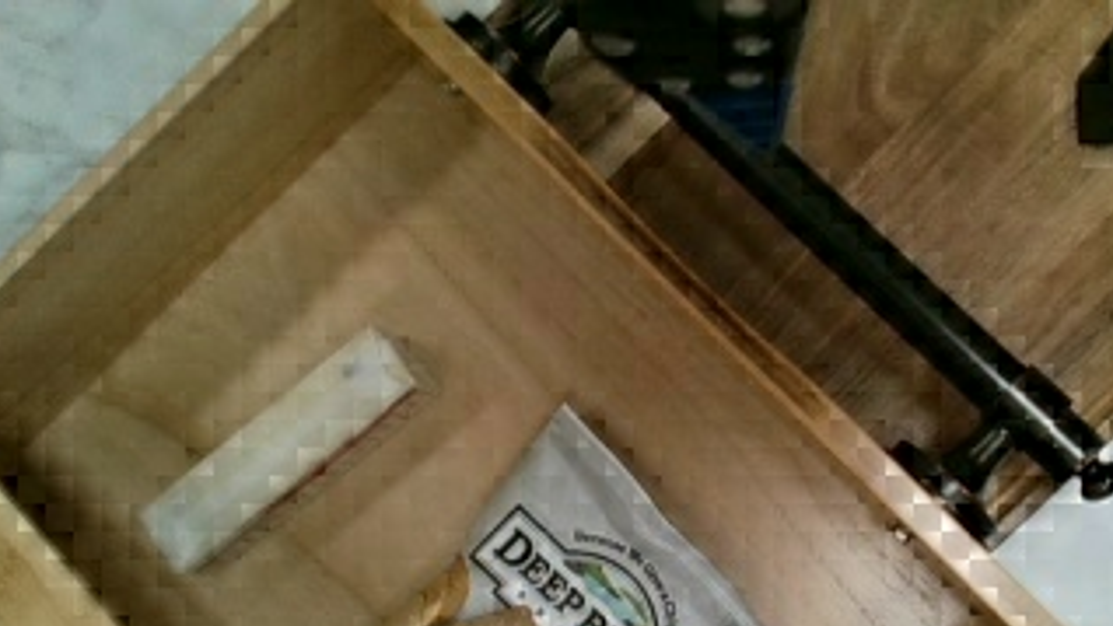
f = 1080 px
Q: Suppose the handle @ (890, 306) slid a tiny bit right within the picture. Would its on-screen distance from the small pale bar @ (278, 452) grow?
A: yes
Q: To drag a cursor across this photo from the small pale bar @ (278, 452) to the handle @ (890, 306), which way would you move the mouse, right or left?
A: right
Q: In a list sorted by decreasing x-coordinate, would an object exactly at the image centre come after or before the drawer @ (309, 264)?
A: before
